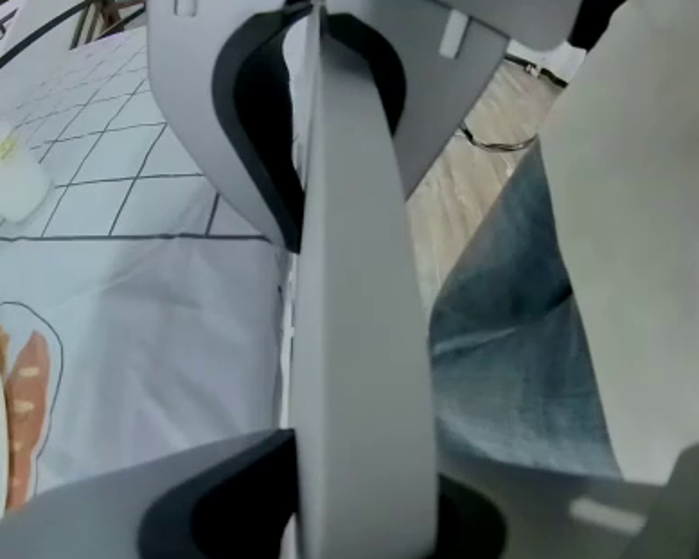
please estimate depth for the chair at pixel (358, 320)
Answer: approx. 0.056 m
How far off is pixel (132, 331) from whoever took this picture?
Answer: approx. 0.107 m
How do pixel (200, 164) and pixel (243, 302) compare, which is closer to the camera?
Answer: pixel (200, 164)
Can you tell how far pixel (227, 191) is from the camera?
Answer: approx. 0.094 m
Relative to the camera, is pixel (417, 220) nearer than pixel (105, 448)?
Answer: no
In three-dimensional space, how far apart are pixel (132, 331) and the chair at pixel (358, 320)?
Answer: approx. 0.122 m
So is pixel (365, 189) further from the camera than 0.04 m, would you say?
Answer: yes
